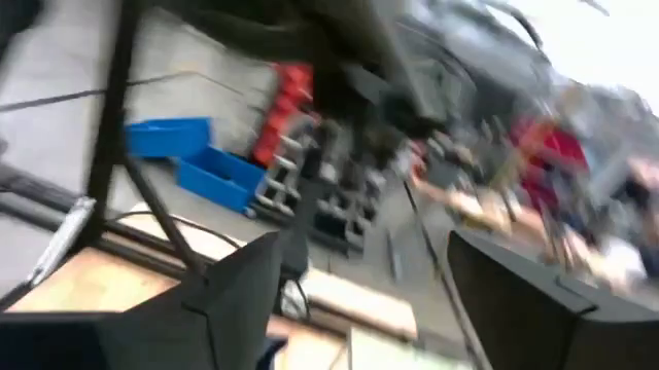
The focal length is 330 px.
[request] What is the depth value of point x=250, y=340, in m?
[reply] 0.08
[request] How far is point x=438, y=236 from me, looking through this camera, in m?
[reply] 3.56
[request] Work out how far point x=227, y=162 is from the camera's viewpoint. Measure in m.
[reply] 2.71
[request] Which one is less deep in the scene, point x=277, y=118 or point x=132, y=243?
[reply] point x=132, y=243
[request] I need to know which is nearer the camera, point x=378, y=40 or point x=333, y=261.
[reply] point x=378, y=40
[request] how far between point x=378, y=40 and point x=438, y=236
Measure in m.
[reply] 3.56
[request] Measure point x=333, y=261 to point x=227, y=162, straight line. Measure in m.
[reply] 1.18
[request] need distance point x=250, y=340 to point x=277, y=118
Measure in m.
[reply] 2.80
